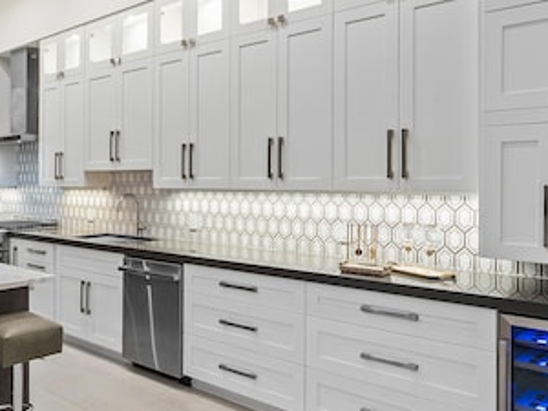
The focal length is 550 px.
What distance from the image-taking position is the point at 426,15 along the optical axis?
299 cm

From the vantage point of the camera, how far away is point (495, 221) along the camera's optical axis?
270cm

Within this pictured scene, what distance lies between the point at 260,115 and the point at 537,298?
1.79m

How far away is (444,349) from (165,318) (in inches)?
70.2

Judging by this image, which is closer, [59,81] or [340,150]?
[340,150]

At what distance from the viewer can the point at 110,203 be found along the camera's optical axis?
4919 millimetres

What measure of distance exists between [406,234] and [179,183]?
156 cm

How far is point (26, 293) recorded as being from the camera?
9.39 feet

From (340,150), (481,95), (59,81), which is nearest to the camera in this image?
(481,95)

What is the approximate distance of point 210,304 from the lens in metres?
3.51

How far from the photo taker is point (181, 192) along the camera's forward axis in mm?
4410

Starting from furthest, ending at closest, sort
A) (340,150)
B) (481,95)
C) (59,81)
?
(59,81)
(340,150)
(481,95)

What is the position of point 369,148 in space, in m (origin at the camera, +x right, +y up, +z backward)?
(0.49, 0.31, -3.18)

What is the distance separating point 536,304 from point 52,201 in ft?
14.9

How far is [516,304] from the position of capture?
2.54 m

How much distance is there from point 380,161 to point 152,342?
195cm

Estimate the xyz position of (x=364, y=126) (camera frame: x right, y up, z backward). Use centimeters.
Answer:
(46, 43, -319)

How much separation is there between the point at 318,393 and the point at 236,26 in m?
2.29

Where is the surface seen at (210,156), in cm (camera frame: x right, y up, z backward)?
(-45, 34, -382)

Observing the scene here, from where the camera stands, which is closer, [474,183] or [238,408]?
[474,183]

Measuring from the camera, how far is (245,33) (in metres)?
3.61

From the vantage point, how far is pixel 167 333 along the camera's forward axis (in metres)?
3.72

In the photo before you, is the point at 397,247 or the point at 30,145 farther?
the point at 30,145
